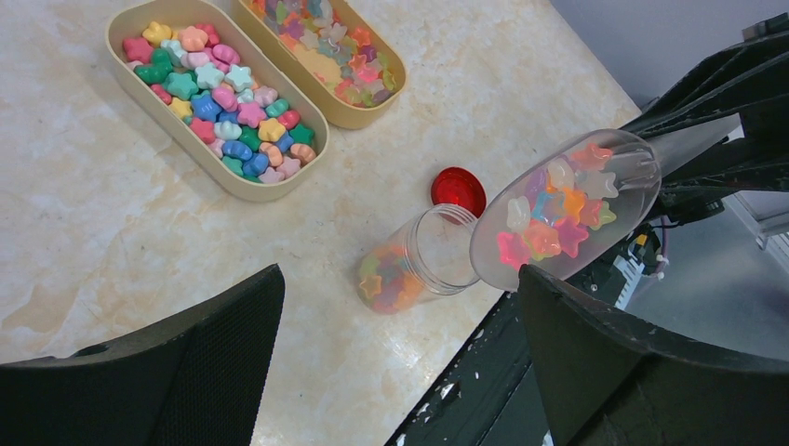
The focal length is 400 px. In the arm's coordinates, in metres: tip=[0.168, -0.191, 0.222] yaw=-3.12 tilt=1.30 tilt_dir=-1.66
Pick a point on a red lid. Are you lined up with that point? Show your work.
Red lid: at (456, 190)
Where the gripper would land if lowered vertically: (298, 341)
Gap right in the image ≈ 0.154 m
Gap up in the image ≈ 0.171 m
Image right, in the arm's axes = (cos(yaw), sin(yaw)) = (cos(-3.12), sin(-3.12)) = (-1.000, -0.022)
Image up, in the arm's axes = (-sin(yaw), cos(yaw)) = (0.022, -1.000)
Move = gap right × image right + gap up × image up = 0.154 × (-1.000, -0.022) + 0.171 × (0.022, -1.000) = (-0.150, -0.174) m
New position = tip + move = (0.168, -0.191) + (-0.150, -0.174) = (0.018, -0.365) m
Length of the move = √((-0.150)² + (-0.174)²) = 0.230 m
Lined up (within 0.02 m)? 0.230 ≥ 0.02, so no
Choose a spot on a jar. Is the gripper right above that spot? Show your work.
Jar: at (415, 269)
Where the gripper would land if lowered vertically: (298, 341)
Gap right in the image ≈ 0.055 m
Gap up in the image ≈ 0.038 m
Image right, in the arm's axes = (cos(yaw), sin(yaw)) = (cos(-3.12), sin(-3.12)) = (-1.000, -0.022)
Image up, in the arm's axes = (-sin(yaw), cos(yaw)) = (0.022, -1.000)
Move = gap right × image right + gap up × image up = 0.055 × (-1.000, -0.022) + 0.038 × (0.022, -1.000) = (-0.054, -0.039) m
New position = tip + move = (0.168, -0.191) + (-0.054, -0.039) = (0.114, -0.230) m
Length of the move = √((-0.054)² + (-0.039)²) = 0.067 m
Lined up (within 0.02 m)? 0.067 ≥ 0.02, so no
